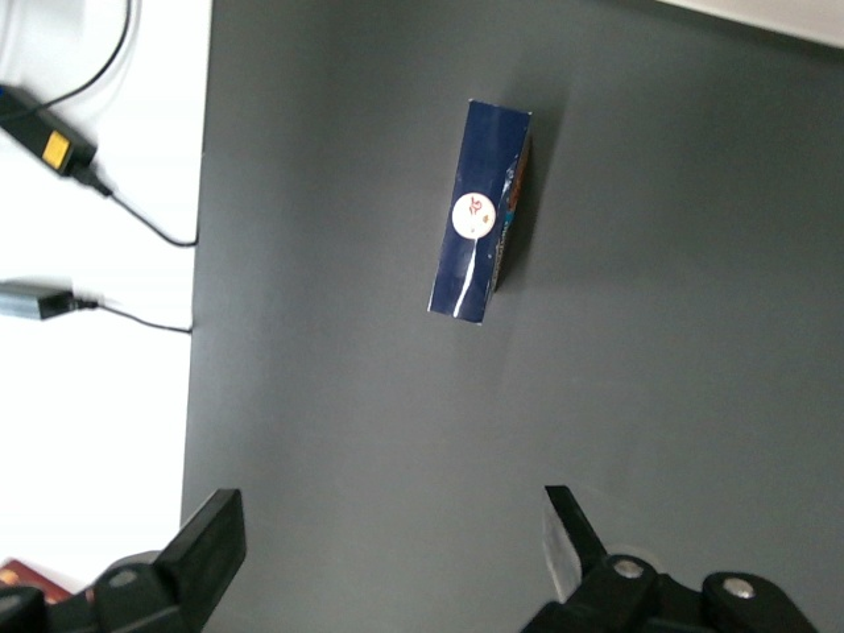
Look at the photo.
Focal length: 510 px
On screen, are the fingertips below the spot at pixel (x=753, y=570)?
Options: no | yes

no

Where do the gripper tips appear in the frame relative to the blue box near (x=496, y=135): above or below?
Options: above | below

below

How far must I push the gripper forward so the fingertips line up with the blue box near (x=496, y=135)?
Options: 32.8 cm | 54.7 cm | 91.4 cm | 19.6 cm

19.6 cm

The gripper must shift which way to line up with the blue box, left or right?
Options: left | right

right

